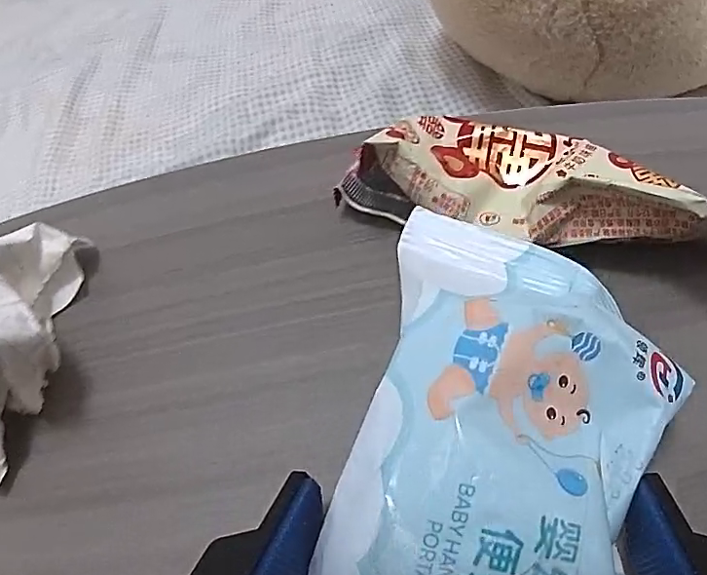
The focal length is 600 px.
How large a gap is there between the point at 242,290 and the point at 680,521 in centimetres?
13.2

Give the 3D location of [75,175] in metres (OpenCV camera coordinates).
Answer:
(-0.203, -0.081, 0.394)

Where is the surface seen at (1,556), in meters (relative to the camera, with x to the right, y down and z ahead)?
(-0.102, 0.069, 0.133)

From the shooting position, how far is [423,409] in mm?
100

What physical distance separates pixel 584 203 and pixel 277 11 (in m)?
0.454

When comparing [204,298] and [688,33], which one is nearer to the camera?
[204,298]

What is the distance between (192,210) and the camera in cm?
20.2

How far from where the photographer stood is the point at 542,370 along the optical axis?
102mm

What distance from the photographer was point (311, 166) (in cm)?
20.7

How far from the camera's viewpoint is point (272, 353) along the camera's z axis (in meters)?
0.161

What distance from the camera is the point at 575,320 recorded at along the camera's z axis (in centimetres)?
10.7

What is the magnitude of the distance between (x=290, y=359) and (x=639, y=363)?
0.294 ft

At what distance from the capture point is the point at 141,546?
13.1 cm

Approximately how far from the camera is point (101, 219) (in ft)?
0.681

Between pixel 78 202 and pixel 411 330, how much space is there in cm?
16.5

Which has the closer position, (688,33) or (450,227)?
(450,227)

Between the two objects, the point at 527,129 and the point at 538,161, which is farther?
the point at 527,129

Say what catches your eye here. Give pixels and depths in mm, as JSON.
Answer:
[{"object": "light blue baby wipes pack", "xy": [502, 459], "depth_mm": 94}, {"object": "grey table", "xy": [133, 500], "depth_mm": 139}, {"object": "bed", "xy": [134, 3], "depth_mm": 594}]
